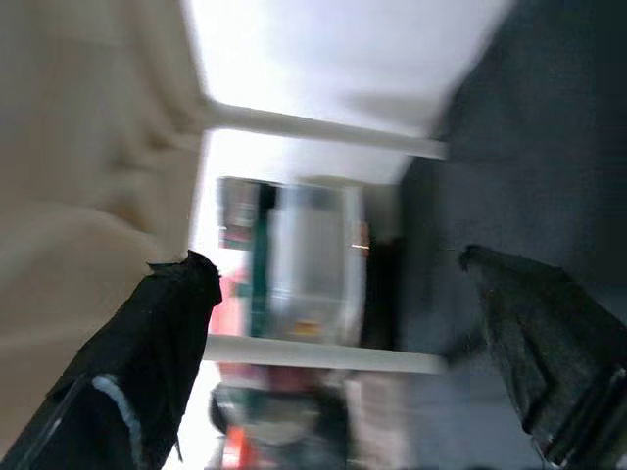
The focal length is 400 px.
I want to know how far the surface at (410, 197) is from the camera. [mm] approximately 819 millimeters
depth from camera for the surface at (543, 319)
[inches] approximately 2.8 inches
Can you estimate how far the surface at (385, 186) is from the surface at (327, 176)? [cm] approximately 13.5 centimeters
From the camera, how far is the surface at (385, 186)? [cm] approximately 90.3 centimeters
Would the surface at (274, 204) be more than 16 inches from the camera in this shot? yes
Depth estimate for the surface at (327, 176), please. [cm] approximately 90.0 centimeters
